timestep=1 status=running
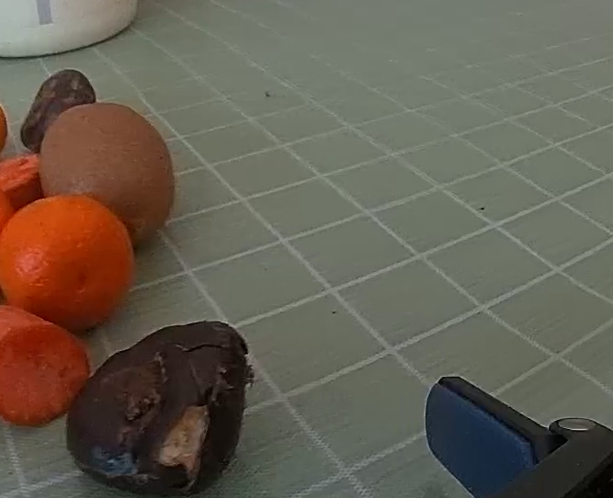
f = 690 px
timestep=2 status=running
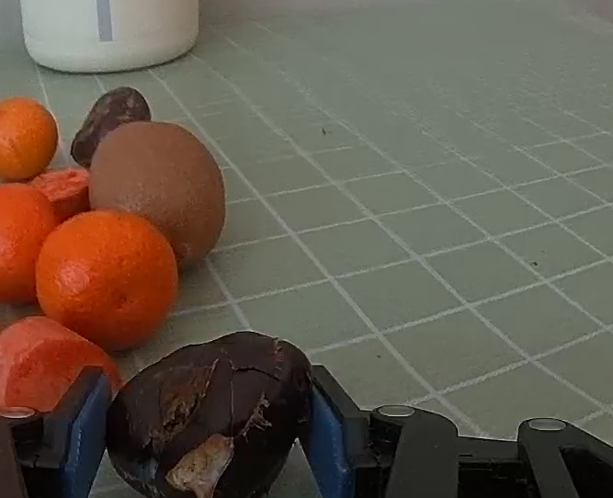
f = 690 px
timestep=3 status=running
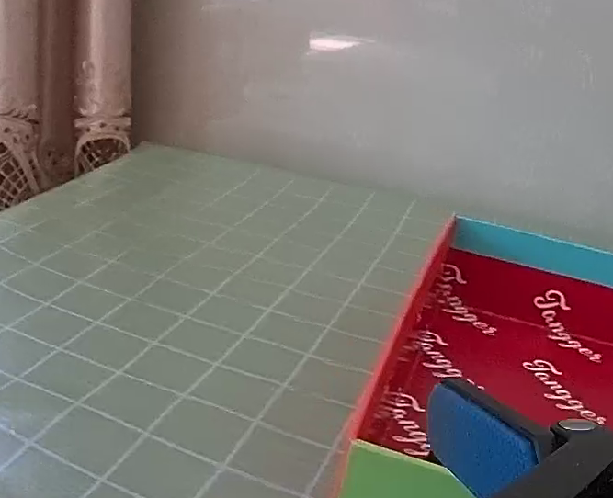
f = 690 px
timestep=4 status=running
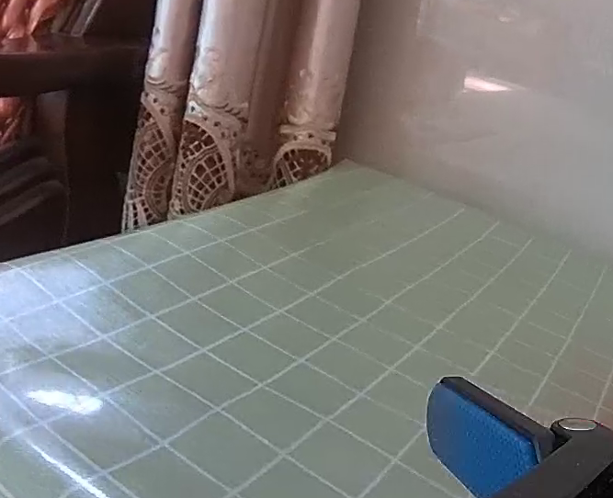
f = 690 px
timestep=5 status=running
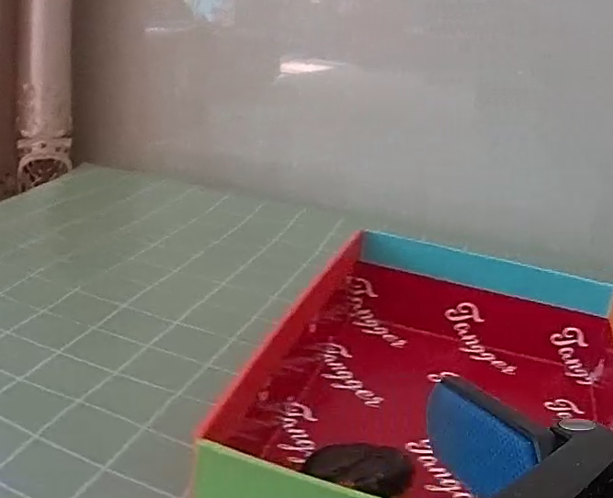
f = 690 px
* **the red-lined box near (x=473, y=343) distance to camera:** 419 millimeters
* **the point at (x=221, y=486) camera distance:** 212 millimeters
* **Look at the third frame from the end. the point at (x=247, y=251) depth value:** 475 millimeters
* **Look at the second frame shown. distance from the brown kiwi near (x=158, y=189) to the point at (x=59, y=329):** 68 millimeters
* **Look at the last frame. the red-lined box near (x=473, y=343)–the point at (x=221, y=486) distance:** 245 millimeters
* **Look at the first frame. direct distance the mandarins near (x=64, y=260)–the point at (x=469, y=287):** 131 millimeters
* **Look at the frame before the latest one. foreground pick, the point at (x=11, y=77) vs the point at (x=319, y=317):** the point at (x=319, y=317)
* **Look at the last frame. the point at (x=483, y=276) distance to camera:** 410 millimeters
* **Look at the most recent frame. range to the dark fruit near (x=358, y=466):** 248 millimeters
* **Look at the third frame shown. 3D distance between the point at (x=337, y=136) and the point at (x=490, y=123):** 155 millimeters
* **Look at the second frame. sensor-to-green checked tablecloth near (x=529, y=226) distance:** 282 millimeters
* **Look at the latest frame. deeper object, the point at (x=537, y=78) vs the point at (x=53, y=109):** the point at (x=53, y=109)
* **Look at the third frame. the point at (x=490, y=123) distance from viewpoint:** 624 millimeters
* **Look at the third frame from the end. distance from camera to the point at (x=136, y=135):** 760 millimeters
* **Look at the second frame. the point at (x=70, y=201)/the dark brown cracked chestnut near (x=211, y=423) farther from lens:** the point at (x=70, y=201)
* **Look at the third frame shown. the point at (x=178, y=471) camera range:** 265 millimeters
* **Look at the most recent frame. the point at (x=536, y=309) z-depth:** 403 millimeters
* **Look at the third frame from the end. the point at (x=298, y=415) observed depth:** 313 millimeters
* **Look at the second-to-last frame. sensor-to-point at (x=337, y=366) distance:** 350 millimeters
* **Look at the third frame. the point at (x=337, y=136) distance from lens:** 682 millimeters
